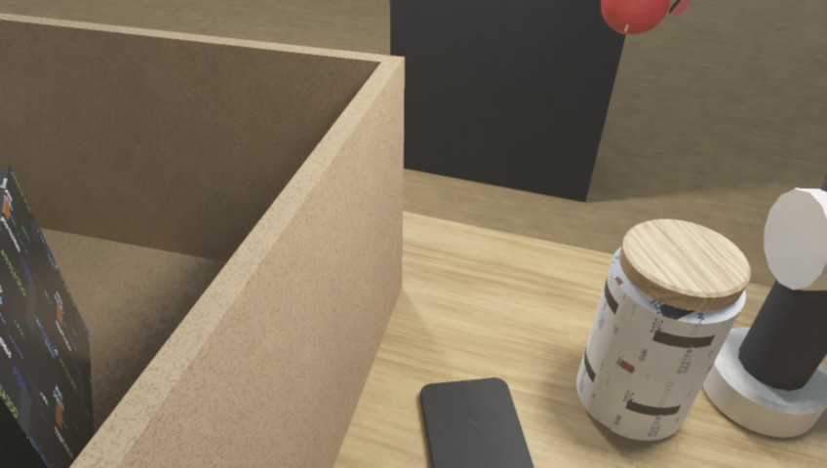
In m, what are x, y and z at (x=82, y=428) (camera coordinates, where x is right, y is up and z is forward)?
(-0.219, -0.129, 0.385)

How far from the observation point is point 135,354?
47.0cm

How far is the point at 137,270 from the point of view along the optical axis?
21.67 inches

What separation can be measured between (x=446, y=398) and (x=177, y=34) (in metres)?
0.339

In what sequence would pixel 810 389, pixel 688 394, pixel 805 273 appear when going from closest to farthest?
pixel 805 273 < pixel 688 394 < pixel 810 389

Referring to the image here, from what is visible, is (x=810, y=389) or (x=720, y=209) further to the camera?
(x=720, y=209)

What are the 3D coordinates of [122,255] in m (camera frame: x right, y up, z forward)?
(-0.284, -0.021, 0.567)

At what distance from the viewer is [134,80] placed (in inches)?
18.13

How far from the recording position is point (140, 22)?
3210 millimetres

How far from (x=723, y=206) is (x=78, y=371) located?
194.9cm

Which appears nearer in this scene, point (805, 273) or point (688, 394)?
point (805, 273)

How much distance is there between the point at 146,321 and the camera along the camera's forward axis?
49.9 centimetres

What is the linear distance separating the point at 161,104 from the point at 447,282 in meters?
0.290

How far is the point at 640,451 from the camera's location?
1.355 feet

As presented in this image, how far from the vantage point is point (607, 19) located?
0.723 meters

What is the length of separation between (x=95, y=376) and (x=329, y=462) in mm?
207

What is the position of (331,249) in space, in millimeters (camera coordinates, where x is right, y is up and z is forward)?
(-45, -8, 317)

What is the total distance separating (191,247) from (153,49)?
0.196m

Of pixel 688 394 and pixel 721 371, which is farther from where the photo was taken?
pixel 721 371

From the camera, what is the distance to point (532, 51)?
166.4 cm

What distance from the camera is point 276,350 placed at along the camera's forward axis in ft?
0.864

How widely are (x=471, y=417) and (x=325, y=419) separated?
0.384ft

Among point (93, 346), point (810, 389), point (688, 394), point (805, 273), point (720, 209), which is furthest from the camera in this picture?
point (720, 209)
